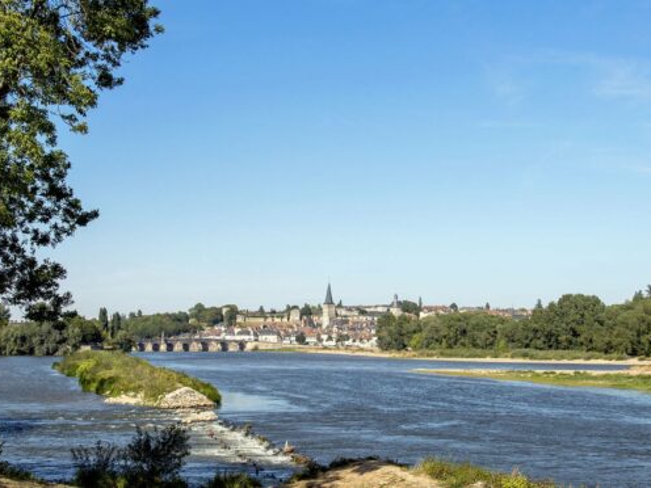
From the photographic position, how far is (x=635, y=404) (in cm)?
7047

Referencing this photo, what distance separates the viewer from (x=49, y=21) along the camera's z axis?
20.8 metres

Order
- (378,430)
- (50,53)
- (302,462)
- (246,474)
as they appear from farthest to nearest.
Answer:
(378,430)
(302,462)
(246,474)
(50,53)

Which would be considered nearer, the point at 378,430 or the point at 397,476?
the point at 397,476

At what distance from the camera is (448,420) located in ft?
181

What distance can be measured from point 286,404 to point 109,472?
4164 cm

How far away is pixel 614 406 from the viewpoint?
68848mm

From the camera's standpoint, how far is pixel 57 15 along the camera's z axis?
2094 centimetres

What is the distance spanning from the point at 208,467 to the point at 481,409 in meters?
35.2

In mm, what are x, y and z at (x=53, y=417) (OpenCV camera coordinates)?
(-17188, 10980, 51567)

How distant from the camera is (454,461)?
1393 inches

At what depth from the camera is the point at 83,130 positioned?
20.1 metres

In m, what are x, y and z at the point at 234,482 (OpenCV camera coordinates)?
(-2.81, 7.31, 25.36)

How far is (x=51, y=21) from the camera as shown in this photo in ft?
68.4

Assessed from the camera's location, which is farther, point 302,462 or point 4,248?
point 302,462

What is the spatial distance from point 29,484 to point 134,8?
1268cm

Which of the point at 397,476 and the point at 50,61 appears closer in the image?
the point at 50,61

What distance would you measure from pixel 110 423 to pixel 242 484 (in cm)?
2571

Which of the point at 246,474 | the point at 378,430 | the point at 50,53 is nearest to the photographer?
the point at 50,53

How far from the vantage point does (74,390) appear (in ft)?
252

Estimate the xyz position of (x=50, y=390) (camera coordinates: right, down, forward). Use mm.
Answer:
(-25616, 13640, 76107)

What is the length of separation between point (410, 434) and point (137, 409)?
68.6 ft

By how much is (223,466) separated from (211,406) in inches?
1137
